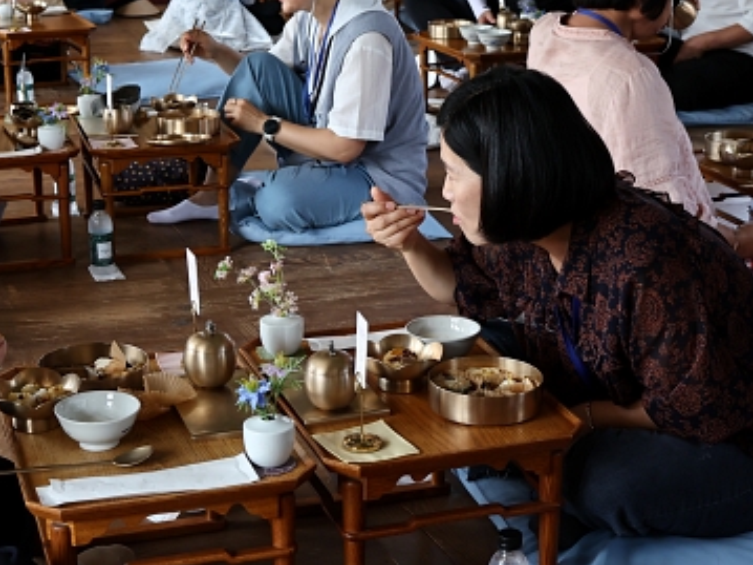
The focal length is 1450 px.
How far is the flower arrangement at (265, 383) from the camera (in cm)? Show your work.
Endpoints: (282, 356), (253, 415)
Physical span: about 10.8 cm
Span in pixels = sqrt((282 - 253)^2 + (415 - 356)^2) = 66 px
Distance from the camera = focal length * physical span / span in pixels = 1450 * 10.8 / 66 = 237.3 cm
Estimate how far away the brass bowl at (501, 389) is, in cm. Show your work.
Endpoints: (427, 390), (541, 391)
Physical span: about 18.8 cm
Span in pixels = sqrt((541 - 427)^2 + (391 - 390)^2) = 114 px
Distance from the camera = focal length * physical span / span in pixels = 1450 * 18.8 / 114 = 239.1 cm
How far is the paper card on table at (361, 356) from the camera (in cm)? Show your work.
Endpoints: (362, 313), (360, 390)
Physical span: about 13.5 cm
Span in pixels = sqrt((362 - 360)^2 + (390 - 313)^2) = 77 px
Distance from the camera = focal length * physical span / span in pixels = 1450 * 13.5 / 77 = 254.2 cm
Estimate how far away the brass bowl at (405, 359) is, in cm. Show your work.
Endpoints: (369, 358), (442, 358)
Physical span: about 12.9 cm
Span in pixels = 442 - 369 = 73 px
Distance from the camera = focal length * physical span / span in pixels = 1450 * 12.9 / 73 = 256.2 cm
